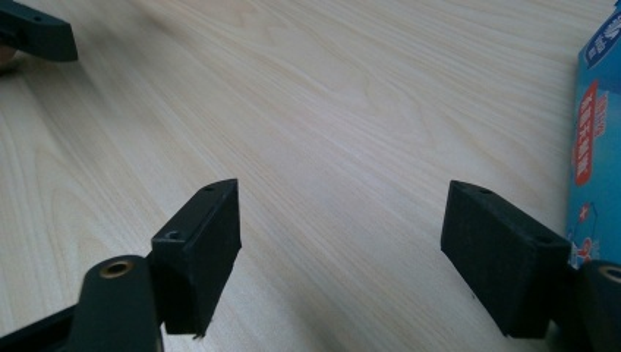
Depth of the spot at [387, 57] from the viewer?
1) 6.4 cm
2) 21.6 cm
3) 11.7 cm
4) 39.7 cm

2

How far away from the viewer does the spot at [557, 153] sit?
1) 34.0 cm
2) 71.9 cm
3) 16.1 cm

3

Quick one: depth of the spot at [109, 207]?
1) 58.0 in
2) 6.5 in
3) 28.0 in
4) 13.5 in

2

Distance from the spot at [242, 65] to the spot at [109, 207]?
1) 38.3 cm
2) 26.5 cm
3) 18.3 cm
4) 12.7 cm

4

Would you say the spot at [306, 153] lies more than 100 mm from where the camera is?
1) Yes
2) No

1

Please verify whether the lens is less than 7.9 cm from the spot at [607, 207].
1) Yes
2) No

2

